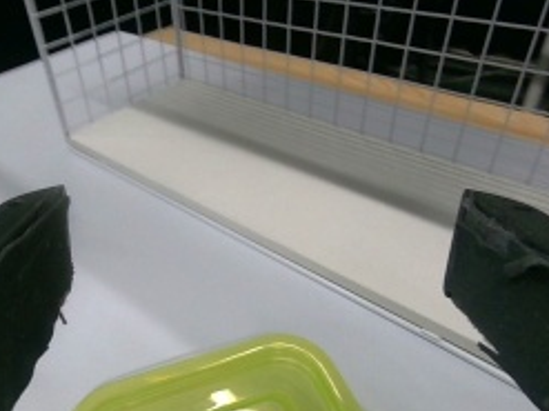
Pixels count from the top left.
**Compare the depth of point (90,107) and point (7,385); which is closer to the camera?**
point (7,385)

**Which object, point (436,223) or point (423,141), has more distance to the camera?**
point (423,141)

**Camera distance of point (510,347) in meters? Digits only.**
0.082

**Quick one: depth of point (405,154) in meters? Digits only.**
0.397

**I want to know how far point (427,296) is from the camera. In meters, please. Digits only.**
0.282

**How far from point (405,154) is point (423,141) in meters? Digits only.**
0.018

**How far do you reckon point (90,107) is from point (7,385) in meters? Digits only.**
0.422

